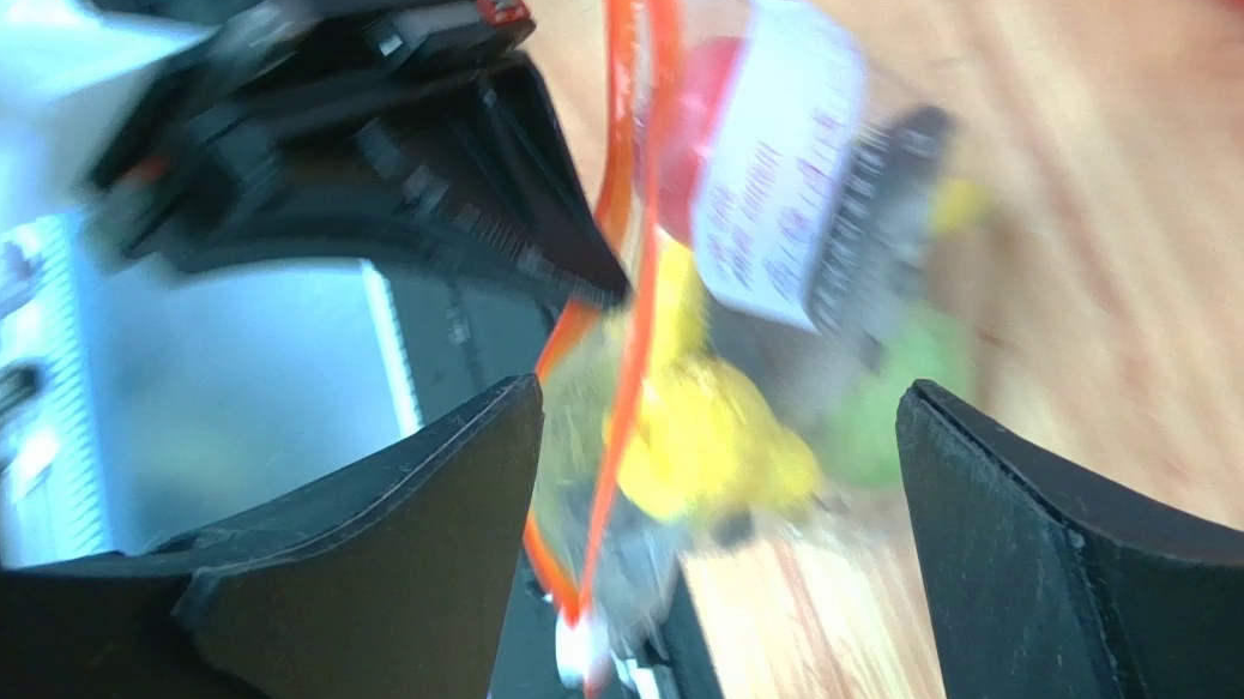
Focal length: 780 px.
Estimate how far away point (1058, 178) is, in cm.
39.4
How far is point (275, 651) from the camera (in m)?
0.064
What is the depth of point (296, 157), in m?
0.154
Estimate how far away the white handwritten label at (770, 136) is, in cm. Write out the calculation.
Actual size ≈ 4.4 cm
Endpoints: (716, 132), (851, 143)
Size in the image = √((851 - 716)² + (143 - 132)²) = 135 px
Distance = focal length · actual size / size in the image = 780 · 4.4 / 135 = 25.4 cm
